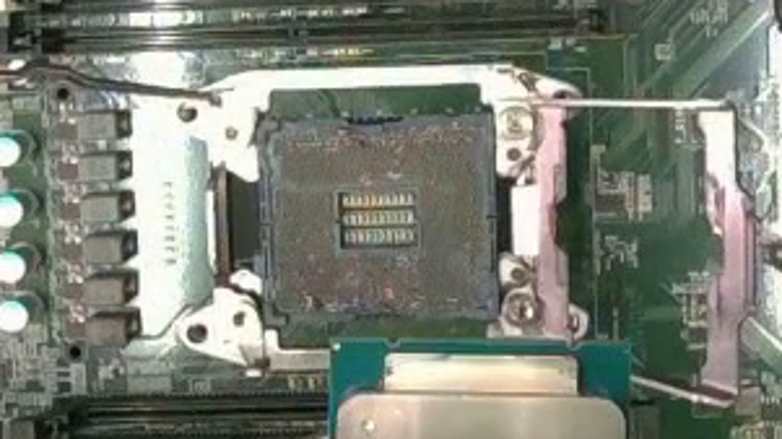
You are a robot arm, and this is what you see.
The width of the black cpu socket is 2.3 inches.
Between the black cpu socket at pixel (378, 211) and the motherboard at pixel (164, 133), the distance is 2.3 inches.
Seen from the camera, the motherboard lies at a depth of 10.3 inches.
